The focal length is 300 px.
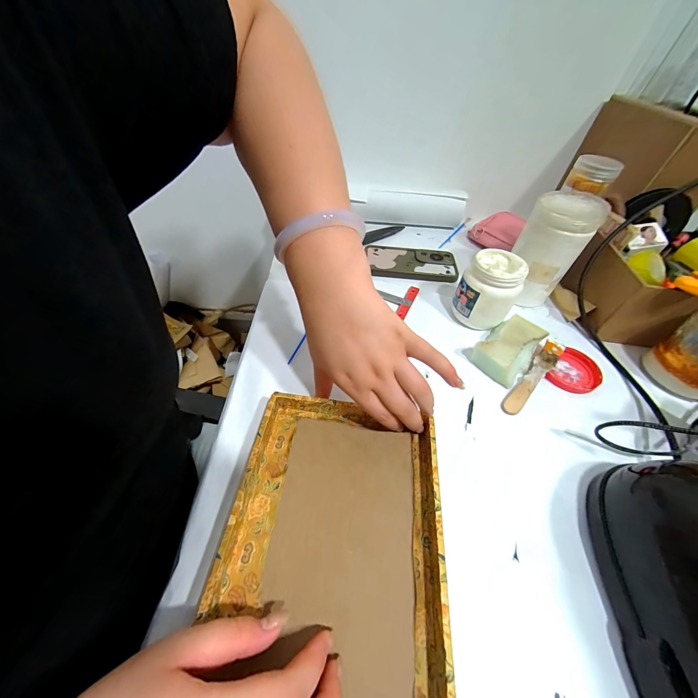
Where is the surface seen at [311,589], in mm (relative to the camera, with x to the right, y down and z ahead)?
(-29, 185, 230)

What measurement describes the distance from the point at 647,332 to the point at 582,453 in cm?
23.1

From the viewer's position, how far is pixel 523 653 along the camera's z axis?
219mm

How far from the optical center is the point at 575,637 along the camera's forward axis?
22.3 cm

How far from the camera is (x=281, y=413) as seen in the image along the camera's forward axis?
32.5 cm

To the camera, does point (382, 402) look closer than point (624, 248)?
Yes

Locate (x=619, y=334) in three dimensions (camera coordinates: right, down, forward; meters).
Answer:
(0.386, -0.021, 0.425)

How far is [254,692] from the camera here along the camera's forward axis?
0.517 ft

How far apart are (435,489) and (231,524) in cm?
17.1

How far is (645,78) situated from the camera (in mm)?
488

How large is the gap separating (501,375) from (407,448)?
156mm

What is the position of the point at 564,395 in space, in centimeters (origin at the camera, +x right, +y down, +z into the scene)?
(26.5, 5.7, 36.6)

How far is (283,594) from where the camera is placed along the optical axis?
227 mm

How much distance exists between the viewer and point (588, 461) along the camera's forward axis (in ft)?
1.036

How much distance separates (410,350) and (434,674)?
22.9 centimetres

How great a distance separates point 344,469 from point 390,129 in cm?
51.5

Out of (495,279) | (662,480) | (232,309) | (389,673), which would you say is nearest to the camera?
(389,673)

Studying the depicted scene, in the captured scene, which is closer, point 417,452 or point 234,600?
point 234,600

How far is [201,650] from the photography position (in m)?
0.173

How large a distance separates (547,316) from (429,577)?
0.404m

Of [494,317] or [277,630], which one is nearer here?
[277,630]

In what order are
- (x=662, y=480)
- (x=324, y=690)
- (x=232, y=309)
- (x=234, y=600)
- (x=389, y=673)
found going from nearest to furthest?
1. (x=324, y=690)
2. (x=389, y=673)
3. (x=234, y=600)
4. (x=662, y=480)
5. (x=232, y=309)

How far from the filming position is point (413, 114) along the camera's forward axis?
0.429 m
